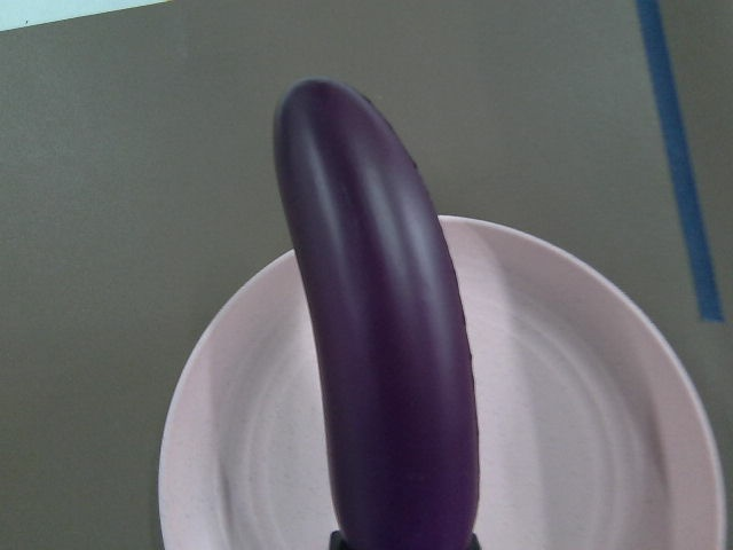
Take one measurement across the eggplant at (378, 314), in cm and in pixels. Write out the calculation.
Physical size ≈ 3.3 cm
Edge pixels: (313, 326), (459, 301)
Size in the image = √((459 - 313)² + (326 - 301)²) = 148 px
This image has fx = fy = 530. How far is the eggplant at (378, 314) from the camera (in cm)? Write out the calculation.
Depth = focal length · physical size / size in the image = 530 · 3.3 / 148 = 11.8 cm
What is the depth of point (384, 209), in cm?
11.1
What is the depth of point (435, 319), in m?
0.110
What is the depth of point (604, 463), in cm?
23.7
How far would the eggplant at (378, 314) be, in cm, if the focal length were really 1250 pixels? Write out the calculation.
Depth = focal length · physical size / size in the image = 1250 · 3.3 / 148 = 27.9 cm
